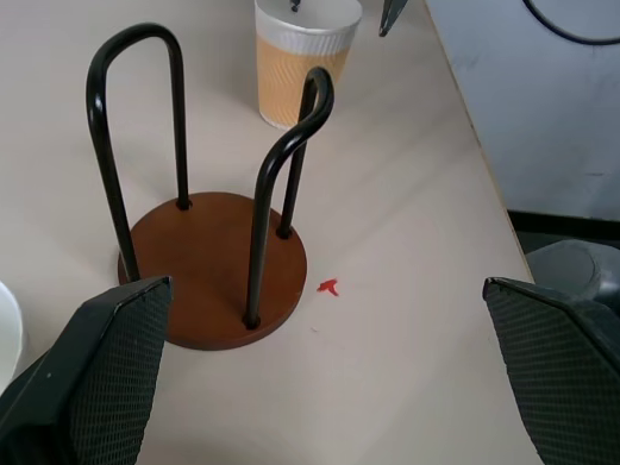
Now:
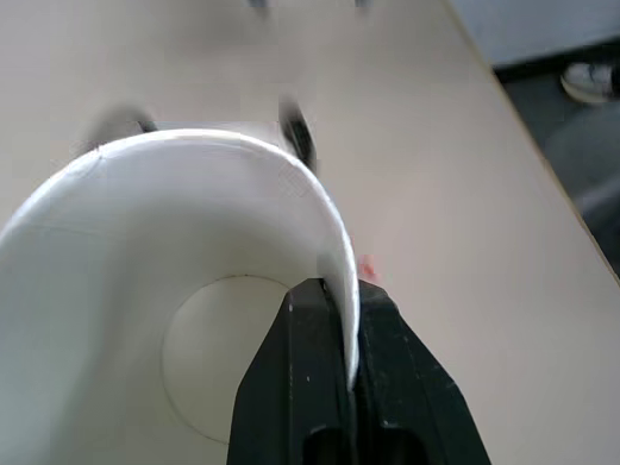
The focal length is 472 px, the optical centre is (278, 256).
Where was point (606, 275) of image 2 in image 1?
hidden
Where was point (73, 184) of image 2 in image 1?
moved
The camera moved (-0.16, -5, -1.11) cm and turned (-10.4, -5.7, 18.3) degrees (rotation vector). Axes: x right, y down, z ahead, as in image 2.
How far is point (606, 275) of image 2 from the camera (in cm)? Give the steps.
In image 1: hidden, so can't triangulate
Estimated depth ≈ 25.5 cm
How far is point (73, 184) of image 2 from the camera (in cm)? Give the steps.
In image 1: it moved, so can't triangulate
Estimated depth ≈ 7.6 cm
